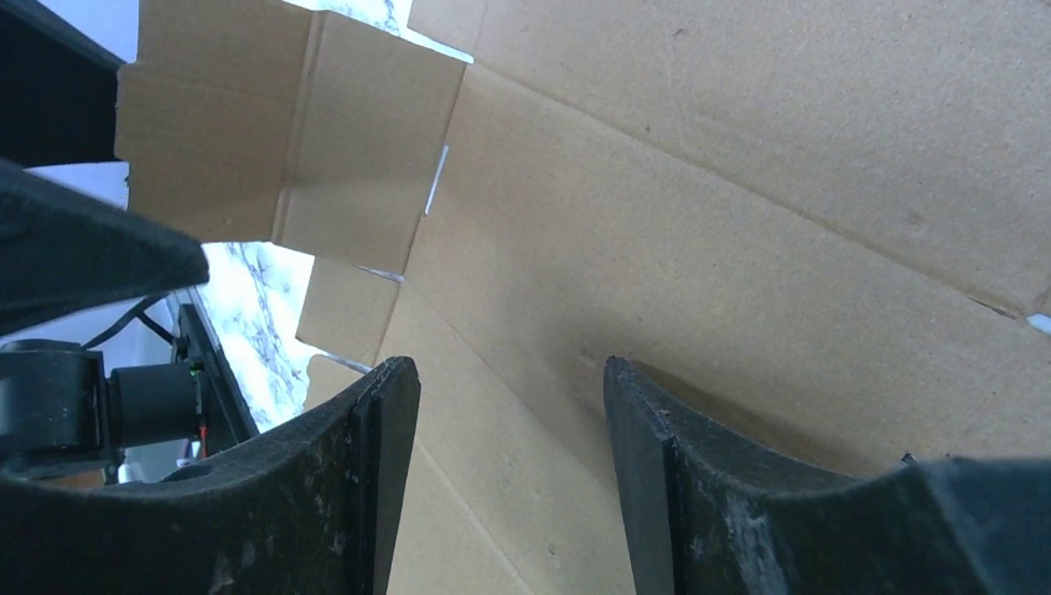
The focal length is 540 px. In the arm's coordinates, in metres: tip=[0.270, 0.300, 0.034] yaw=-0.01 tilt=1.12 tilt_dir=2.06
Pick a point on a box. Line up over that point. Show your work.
Box: pixel (743, 207)
Where the gripper would land: (571, 363)
Offset right in the image ≈ 0.056 m
Offset up in the image ≈ 0.040 m
Image right, in the arm's axes = (cos(yaw), sin(yaw)) = (cos(-0.01), sin(-0.01)) = (1.000, -0.010)
Image up, in the arm's axes = (-sin(yaw), cos(yaw)) = (0.010, 1.000)
Move = offset right × image right + offset up × image up = 0.056 × (1.000, -0.010) + 0.040 × (0.010, 1.000) = (0.056, 0.039) m
Target = tip + move = (0.270, 0.300) + (0.056, 0.039) = (0.326, 0.339) m
Length of the move = √(0.056² + 0.039²) = 0.068 m
Lined up before moving (within 0.02 m)? 0.068 ≥ 0.02, so no
